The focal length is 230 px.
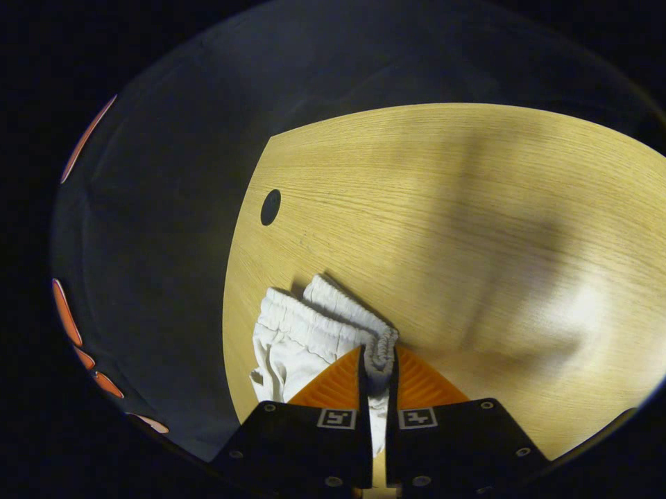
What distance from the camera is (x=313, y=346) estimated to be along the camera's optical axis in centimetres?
16.0

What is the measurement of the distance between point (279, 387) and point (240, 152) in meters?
0.399

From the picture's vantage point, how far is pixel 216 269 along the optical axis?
37.5 cm

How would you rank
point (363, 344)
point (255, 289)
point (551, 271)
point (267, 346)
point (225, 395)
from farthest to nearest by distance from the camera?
point (225, 395) → point (255, 289) → point (267, 346) → point (363, 344) → point (551, 271)

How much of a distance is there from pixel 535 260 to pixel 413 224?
8.6 centimetres

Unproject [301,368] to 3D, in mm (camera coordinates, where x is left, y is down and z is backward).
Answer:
(32, 113, -163)

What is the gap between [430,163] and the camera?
0.141 meters

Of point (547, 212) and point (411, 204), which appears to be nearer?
point (547, 212)

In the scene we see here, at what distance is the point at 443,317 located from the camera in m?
0.119

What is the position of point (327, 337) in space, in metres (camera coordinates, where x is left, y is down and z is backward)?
(0.006, 0.075, -0.156)

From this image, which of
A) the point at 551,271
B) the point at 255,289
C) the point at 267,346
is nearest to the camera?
the point at 551,271

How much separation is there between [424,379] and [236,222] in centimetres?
39.2

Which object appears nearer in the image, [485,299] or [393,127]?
[485,299]

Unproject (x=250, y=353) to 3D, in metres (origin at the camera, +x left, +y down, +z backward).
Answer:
(0.141, 0.186, -0.305)

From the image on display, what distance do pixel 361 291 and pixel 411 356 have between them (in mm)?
69

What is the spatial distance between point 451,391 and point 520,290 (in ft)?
0.241

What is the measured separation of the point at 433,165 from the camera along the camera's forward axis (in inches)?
5.47

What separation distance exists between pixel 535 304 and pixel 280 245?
0.819 feet

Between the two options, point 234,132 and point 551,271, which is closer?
point 551,271

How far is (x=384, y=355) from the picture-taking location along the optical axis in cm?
12.0

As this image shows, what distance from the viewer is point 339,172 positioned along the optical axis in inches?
8.20

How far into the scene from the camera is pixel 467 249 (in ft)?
0.378

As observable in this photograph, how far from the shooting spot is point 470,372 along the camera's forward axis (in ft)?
0.326
